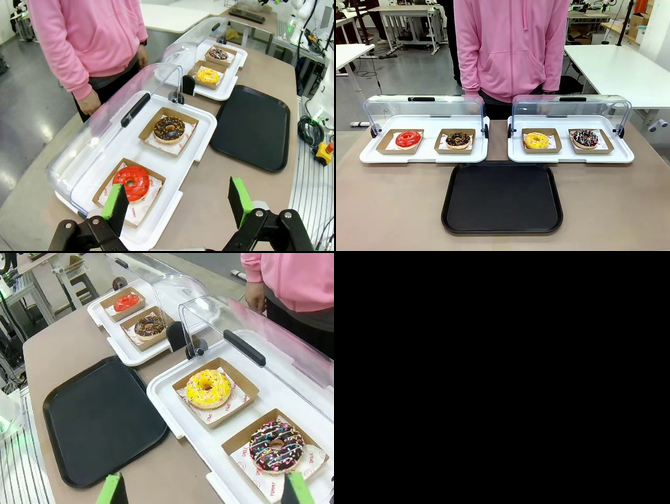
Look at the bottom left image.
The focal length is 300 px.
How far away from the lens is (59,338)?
1.011 meters

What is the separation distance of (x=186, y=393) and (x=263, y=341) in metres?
0.203

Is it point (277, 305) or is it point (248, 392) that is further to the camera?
point (277, 305)

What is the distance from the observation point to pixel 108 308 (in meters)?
1.038

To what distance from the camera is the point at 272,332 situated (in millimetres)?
487

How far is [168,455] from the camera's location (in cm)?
56.2

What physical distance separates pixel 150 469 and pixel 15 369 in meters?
2.391

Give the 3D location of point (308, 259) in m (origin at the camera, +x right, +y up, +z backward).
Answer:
(0.292, 0.254, -0.538)

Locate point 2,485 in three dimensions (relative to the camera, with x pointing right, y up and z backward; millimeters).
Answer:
(-537, -334, -809)

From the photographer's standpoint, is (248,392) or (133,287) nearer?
(248,392)

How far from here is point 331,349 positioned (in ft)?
2.369

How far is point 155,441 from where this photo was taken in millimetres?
581

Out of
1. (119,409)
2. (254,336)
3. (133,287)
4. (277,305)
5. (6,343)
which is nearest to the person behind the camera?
(254,336)

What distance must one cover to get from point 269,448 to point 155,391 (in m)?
0.293

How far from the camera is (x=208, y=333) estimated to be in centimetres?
68.5

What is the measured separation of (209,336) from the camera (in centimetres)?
69.2

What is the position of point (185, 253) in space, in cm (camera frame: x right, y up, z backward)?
(19.7, 147.8, -329.3)

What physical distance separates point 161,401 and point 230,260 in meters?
2.622

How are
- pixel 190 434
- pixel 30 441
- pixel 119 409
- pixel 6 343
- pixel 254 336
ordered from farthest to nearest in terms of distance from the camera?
pixel 6 343, pixel 30 441, pixel 119 409, pixel 190 434, pixel 254 336

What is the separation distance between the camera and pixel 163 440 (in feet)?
1.930

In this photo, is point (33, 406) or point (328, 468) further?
point (33, 406)

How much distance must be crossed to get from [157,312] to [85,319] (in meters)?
0.314

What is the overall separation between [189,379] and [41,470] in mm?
539
